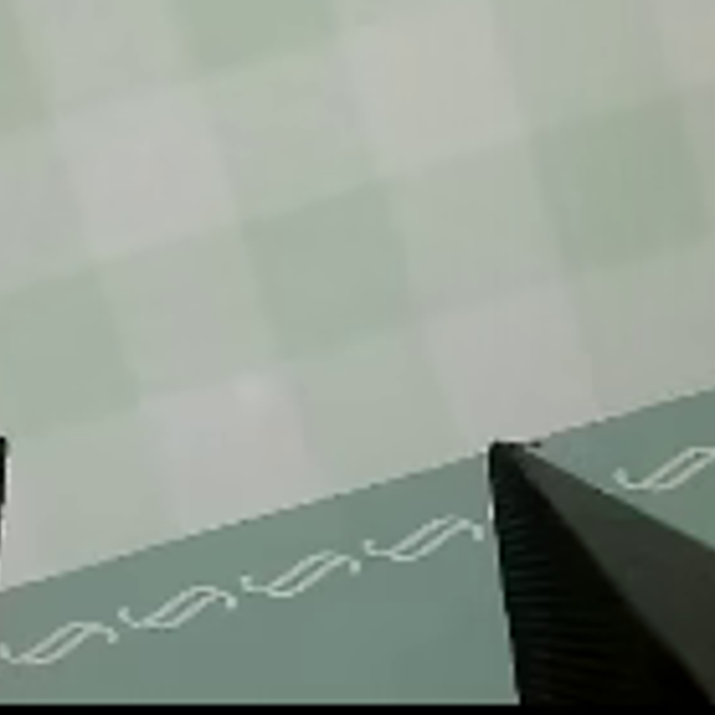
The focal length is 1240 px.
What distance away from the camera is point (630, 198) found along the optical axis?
325 millimetres

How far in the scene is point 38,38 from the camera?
312mm

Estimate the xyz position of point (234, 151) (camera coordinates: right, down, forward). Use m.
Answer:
(-0.032, -0.054, 0.319)

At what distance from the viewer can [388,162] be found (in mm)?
321

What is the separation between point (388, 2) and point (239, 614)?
168 millimetres

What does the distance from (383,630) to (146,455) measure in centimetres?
8.0

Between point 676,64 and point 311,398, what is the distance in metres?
0.128

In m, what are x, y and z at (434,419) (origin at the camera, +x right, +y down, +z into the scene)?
(0.020, 0.016, 0.332)

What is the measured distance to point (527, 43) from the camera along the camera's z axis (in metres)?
0.317

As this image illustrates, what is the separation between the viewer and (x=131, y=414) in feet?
1.079

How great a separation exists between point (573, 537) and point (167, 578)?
250mm

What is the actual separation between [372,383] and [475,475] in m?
0.037

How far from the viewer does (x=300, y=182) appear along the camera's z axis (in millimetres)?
321

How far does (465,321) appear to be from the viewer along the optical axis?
0.328 meters

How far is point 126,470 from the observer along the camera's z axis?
0.332 meters

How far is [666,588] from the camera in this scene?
0.296 ft

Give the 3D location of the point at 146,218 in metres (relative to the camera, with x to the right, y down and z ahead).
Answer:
(-0.055, -0.036, 0.321)

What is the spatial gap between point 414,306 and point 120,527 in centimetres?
9.9
